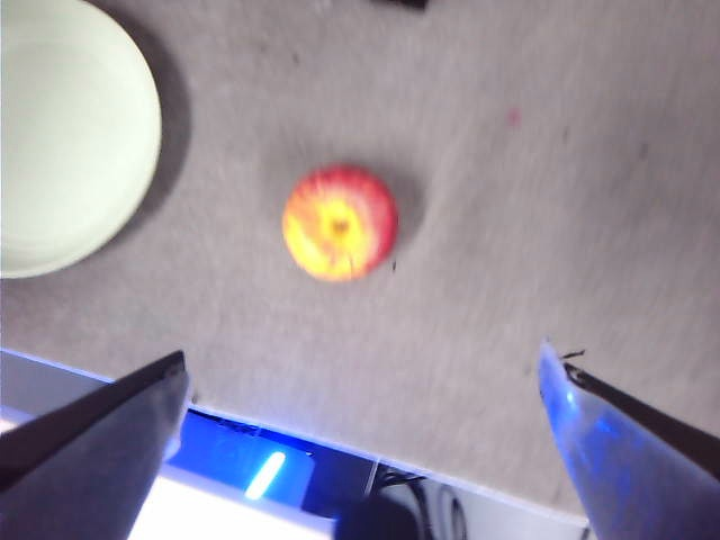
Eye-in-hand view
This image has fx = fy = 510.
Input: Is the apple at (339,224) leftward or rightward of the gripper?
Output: For the apple at (339,224), it's left.
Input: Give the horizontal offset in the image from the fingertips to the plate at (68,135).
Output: It comes to 21.3 centimeters left.
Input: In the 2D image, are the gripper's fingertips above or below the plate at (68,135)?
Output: In the 2D image, the gripper's fingertips are below the plate at (68,135).
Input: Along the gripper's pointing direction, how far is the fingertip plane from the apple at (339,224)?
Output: 16.5 centimeters along the approach axis.
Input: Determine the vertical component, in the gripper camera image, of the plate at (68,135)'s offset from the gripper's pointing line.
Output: Jog 2.9 centimeters up.
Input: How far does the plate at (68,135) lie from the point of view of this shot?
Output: Estimated at 36.3 centimeters.
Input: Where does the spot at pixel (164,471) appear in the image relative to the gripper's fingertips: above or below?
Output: The spot at pixel (164,471) appears below the gripper's fingertips in the image.
